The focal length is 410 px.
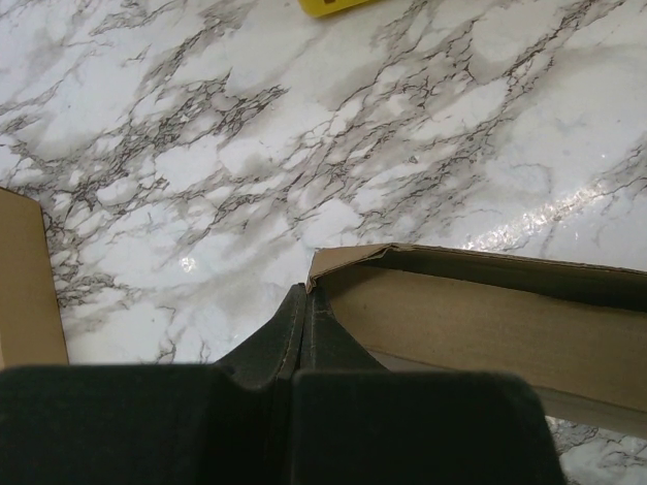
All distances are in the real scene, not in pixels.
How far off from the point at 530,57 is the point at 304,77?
0.166 meters

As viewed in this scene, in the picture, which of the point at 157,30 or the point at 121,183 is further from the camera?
the point at 157,30

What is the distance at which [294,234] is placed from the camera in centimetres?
29.6

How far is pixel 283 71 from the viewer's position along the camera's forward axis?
0.328 metres

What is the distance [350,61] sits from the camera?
31.6 centimetres

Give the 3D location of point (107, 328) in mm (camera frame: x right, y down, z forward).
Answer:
(-169, 68, 315)

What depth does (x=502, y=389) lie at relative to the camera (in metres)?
0.033

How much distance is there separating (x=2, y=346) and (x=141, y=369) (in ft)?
1.037

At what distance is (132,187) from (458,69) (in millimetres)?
274

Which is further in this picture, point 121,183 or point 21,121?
point 21,121

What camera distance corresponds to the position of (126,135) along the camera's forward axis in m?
0.352

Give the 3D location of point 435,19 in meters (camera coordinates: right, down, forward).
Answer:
(0.086, -0.170, 0.307)

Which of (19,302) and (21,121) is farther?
(21,121)

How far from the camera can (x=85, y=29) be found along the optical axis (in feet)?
1.284

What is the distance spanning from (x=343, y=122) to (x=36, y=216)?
273 mm

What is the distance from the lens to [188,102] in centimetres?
34.4

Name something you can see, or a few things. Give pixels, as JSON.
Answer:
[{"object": "paper box", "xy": [489, 324]}]

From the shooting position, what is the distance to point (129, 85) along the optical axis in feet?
1.191
